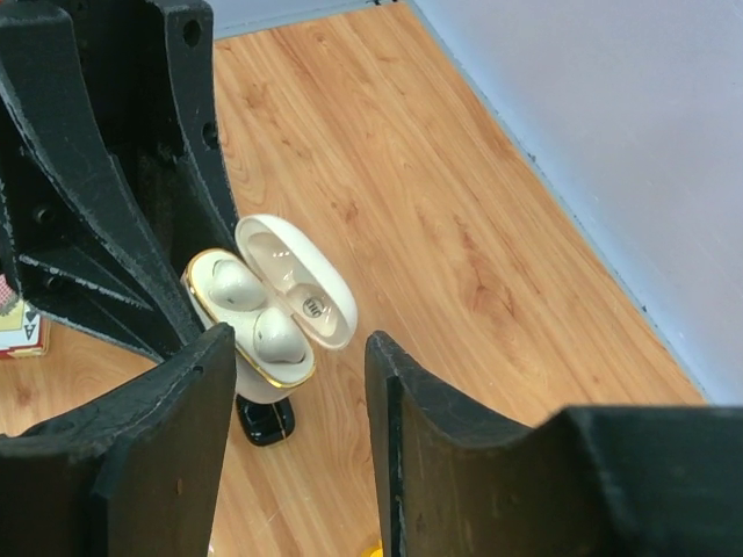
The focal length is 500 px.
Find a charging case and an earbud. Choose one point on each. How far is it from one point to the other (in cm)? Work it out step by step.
Charging case: at (308, 293), depth ≈ 16.0 cm
Earbud: at (281, 348), depth ≈ 15.1 cm
Difference in the image plane ≈ 1.8 cm
Depth difference = 16.0 - 15.1 = 0.9 cm
Total distance = √(difference in the image plane² + depth difference²) = √(1.8² + 0.9²) = 2.0 cm
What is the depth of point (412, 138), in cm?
60.1
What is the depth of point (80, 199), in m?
0.136
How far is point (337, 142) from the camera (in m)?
0.581
